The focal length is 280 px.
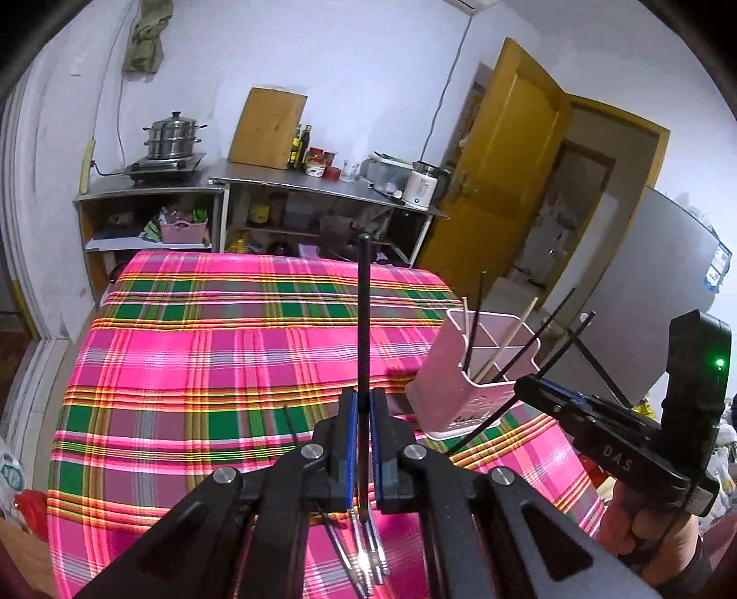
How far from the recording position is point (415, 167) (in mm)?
1256

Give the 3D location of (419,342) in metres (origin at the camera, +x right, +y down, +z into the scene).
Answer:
(0.096, 0.036, 0.496)

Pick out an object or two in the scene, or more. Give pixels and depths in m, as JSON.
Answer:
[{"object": "wooden cutting board", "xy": [269, 126], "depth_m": 1.146}, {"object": "stacked steamer pot", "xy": [172, 136], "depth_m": 0.796}, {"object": "whole bench", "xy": [193, 322], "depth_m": 0.368}, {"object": "yellow door", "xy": [500, 157], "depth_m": 1.351}]

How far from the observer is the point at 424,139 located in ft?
4.96

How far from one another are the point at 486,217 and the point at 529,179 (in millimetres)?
473

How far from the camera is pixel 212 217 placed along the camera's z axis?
1031 mm

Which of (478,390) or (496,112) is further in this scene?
(496,112)

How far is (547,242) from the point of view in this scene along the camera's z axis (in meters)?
3.30

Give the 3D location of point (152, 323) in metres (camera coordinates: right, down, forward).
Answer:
(-0.316, 0.002, 0.335)

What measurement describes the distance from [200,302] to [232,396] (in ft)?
0.62

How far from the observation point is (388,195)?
1.38m

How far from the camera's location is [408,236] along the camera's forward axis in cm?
163.0

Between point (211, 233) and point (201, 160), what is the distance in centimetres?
54.0

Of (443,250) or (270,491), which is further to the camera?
(443,250)

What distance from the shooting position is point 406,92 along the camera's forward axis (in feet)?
4.15

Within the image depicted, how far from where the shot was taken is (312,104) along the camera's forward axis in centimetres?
118.3

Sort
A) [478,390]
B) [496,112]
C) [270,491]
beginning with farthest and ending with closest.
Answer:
[496,112], [478,390], [270,491]

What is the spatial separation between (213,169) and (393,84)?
1117mm
